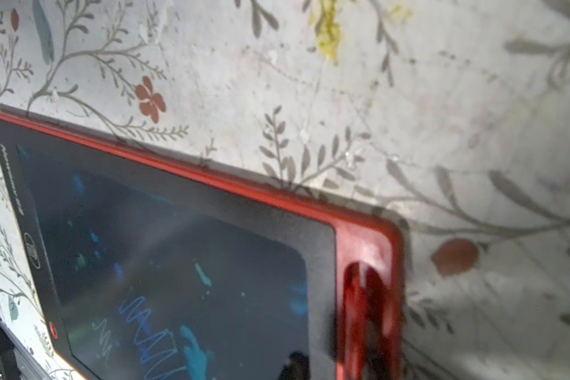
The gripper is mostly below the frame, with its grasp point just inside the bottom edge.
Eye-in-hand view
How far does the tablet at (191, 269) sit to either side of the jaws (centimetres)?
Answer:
It comes to 5.0 cm left.
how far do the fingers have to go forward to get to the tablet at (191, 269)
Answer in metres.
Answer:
Looks like 0.034 m.
